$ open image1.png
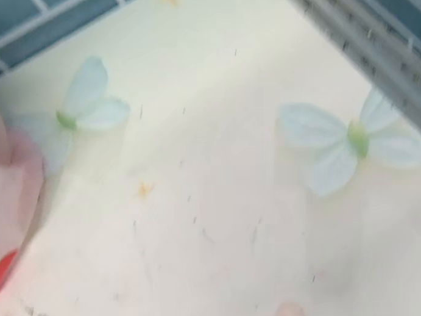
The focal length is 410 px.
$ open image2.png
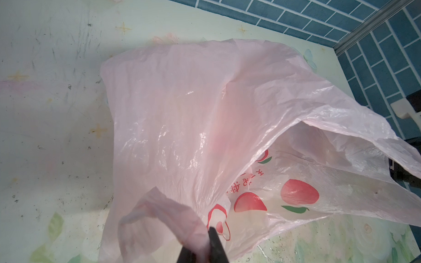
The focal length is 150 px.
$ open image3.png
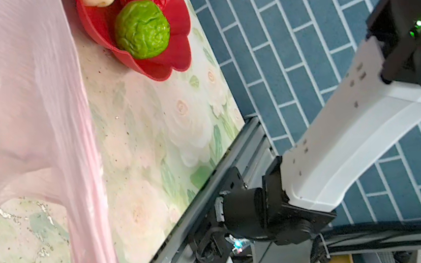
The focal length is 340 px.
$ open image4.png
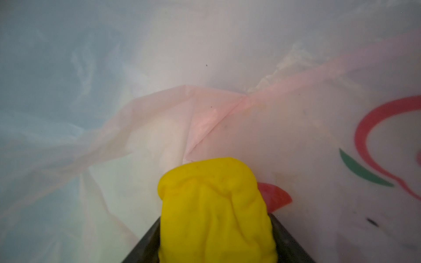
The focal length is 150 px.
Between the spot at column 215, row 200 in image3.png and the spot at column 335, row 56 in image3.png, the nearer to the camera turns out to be the spot at column 215, row 200 in image3.png.
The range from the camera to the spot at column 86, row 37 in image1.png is 18.0 in.
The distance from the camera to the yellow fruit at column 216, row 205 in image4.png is 3.0 in.
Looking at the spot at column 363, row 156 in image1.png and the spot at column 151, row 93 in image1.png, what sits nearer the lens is the spot at column 363, row 156 in image1.png.
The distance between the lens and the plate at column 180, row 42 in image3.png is 20.4 in.
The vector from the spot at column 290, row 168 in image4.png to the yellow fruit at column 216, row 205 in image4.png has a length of 2.2 in.
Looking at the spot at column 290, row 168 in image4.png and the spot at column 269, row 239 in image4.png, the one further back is the spot at column 290, row 168 in image4.png.
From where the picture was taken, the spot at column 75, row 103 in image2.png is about 9.8 in away.
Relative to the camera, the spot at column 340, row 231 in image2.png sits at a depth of 14.9 in.
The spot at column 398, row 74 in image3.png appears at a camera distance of 11.7 in.
